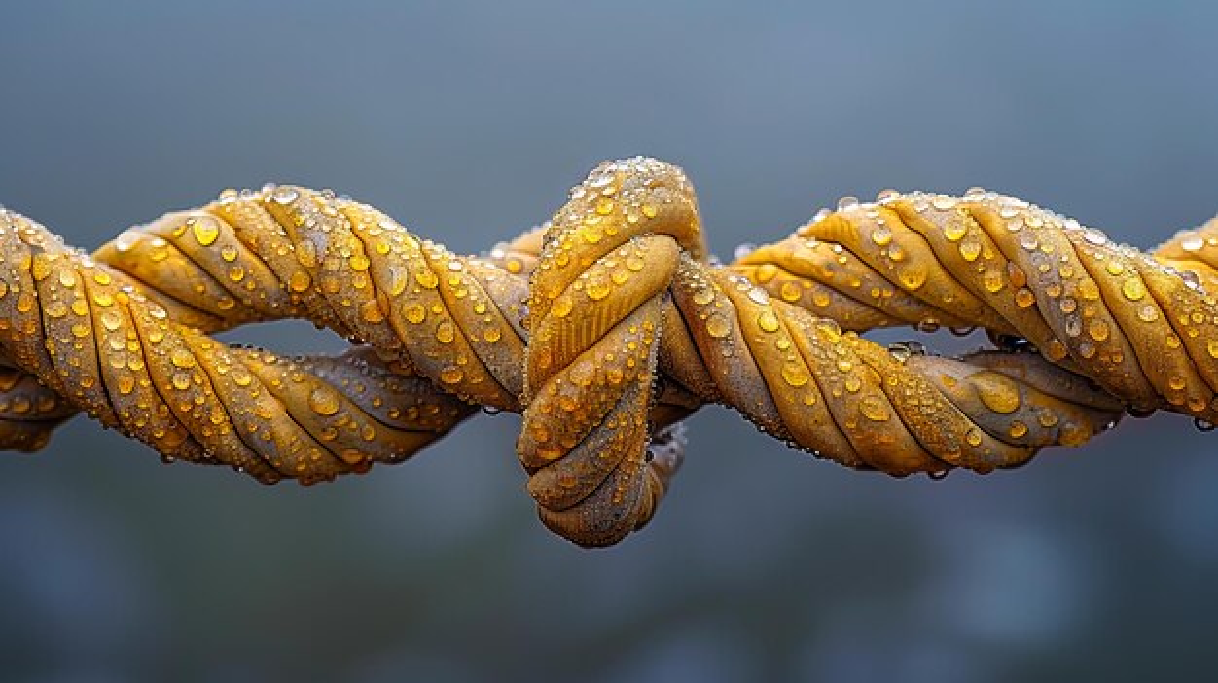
distance the rope at column 604, row 333 to the spot at pixel column 349, row 415:
4 centimetres
the spot at pixel column 952, row 450 depth estimate:
23 centimetres
distance camera to the rope at column 604, row 333:
22 centimetres
depth reading for the spot at pixel column 833, row 327:
23 centimetres
distance from the spot at pixel column 833, row 327 to the spot at pixel column 394, row 320:
5 centimetres
depth at the spot at pixel column 349, row 415:
24 centimetres
distance from camera to the spot at pixel column 394, row 320:
23 centimetres
